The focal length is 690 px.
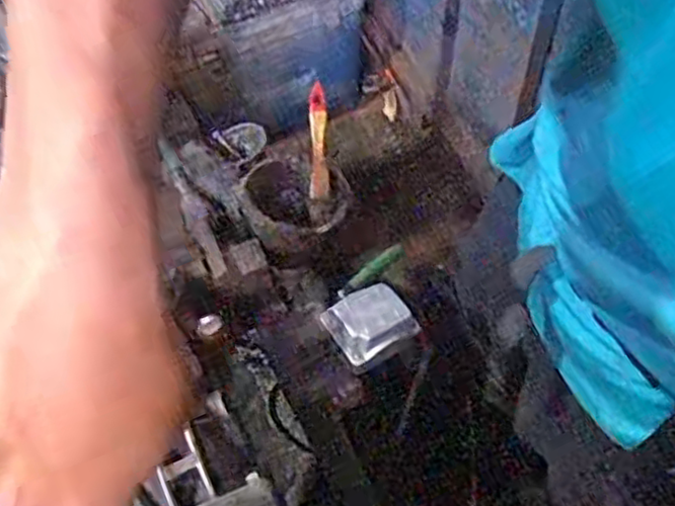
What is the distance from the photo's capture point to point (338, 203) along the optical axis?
2.660ft

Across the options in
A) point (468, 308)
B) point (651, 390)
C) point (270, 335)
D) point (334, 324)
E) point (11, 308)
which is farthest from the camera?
point (468, 308)

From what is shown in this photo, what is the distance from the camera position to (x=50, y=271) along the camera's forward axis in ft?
0.68

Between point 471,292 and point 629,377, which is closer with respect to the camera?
point 629,377

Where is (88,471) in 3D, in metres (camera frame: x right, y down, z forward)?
(-0.082, 0.072, 0.227)

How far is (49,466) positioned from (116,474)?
22mm

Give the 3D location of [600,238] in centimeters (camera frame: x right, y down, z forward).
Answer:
(14.0, -0.8, 36.5)

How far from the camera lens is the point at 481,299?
877 millimetres

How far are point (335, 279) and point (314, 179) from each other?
0.12 meters

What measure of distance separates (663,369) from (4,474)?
338 mm

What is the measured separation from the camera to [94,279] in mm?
209

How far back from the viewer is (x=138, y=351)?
0.715 feet

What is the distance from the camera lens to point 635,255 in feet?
1.12

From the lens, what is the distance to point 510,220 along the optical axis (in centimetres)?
85.3

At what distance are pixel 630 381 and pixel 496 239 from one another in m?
0.43

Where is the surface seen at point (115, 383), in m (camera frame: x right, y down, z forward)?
(-0.071, 0.042, 0.219)

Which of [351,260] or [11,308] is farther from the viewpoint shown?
[351,260]

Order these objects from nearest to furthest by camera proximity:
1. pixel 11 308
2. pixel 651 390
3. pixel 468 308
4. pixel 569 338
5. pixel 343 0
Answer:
pixel 11 308 < pixel 651 390 < pixel 569 338 < pixel 468 308 < pixel 343 0

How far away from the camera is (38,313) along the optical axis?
210mm

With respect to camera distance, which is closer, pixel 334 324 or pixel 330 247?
pixel 334 324

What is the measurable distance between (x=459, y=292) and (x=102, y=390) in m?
0.69

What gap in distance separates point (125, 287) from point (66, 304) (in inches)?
0.71

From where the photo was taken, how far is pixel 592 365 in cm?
46.6
